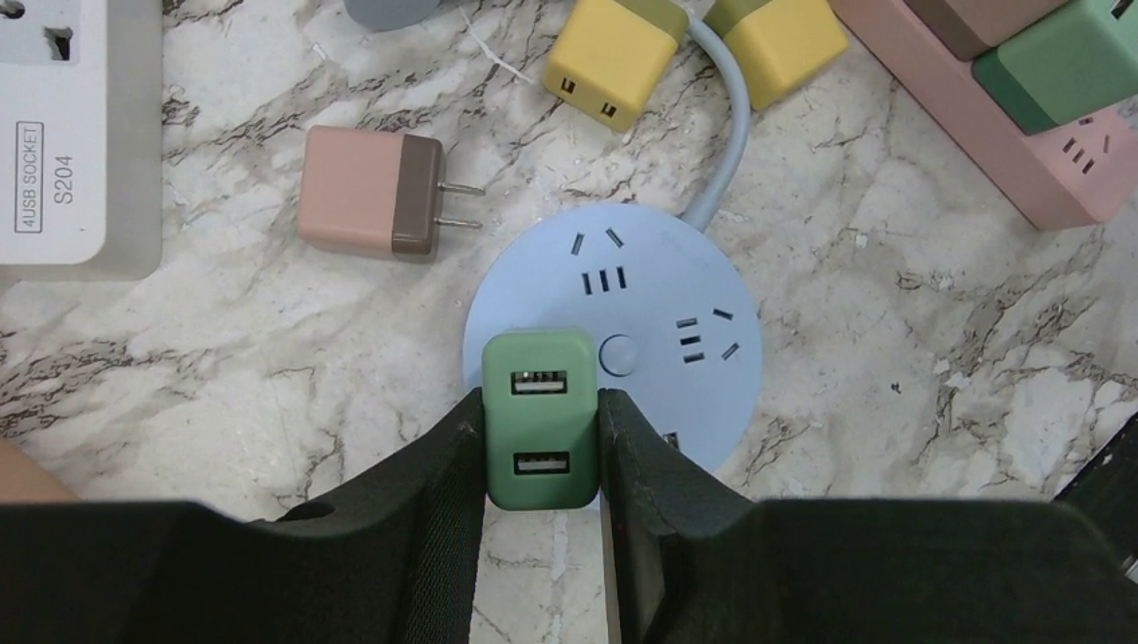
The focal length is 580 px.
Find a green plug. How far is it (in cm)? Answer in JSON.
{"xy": [540, 365], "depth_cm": 12.8}
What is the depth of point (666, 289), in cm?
20.7
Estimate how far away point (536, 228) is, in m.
0.200
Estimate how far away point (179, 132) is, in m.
0.208
